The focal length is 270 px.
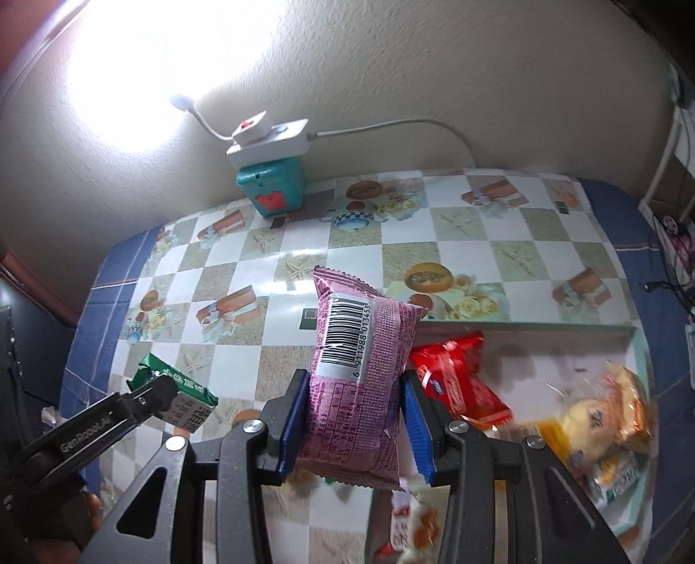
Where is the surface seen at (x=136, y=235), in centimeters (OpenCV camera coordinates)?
(-52.5, -17.2, 47.7)

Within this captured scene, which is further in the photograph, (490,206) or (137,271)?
(137,271)

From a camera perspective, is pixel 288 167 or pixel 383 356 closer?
pixel 383 356

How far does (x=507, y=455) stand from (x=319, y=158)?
0.42m

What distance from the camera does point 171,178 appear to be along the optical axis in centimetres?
36.6

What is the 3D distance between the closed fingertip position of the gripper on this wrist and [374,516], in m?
0.13

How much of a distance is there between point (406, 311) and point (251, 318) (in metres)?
0.22

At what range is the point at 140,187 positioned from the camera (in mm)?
368

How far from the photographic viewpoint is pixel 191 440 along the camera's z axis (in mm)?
237

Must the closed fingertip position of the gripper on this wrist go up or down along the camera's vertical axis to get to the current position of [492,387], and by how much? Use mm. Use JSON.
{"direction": "down", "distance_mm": 37}

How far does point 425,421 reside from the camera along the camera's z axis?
0.267 ft

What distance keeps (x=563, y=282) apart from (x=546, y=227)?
8.8 centimetres

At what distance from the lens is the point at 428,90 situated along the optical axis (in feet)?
0.84

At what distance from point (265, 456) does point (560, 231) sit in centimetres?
39.9

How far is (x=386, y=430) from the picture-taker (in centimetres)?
10.4

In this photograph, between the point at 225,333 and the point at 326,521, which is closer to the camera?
the point at 326,521

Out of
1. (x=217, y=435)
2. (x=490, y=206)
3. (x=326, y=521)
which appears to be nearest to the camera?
(x=326, y=521)

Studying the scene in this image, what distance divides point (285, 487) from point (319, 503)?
36mm

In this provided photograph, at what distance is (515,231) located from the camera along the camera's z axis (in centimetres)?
28.5

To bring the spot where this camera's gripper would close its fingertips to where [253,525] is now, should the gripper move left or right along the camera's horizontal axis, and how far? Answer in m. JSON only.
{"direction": "left", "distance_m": 0.023}

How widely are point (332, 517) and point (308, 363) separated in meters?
0.15

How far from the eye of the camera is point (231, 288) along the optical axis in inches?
12.83

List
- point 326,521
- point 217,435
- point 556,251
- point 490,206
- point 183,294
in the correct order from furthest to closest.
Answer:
point 183,294
point 490,206
point 556,251
point 217,435
point 326,521

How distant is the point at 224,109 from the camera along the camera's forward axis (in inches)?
10.73

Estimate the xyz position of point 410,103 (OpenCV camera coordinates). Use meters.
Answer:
(0.079, -0.273, 0.278)

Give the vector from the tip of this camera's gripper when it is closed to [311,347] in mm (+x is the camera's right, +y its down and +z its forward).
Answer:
(-42, 6, 138)

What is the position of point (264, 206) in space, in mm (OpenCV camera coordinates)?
(-129, -146, 359)
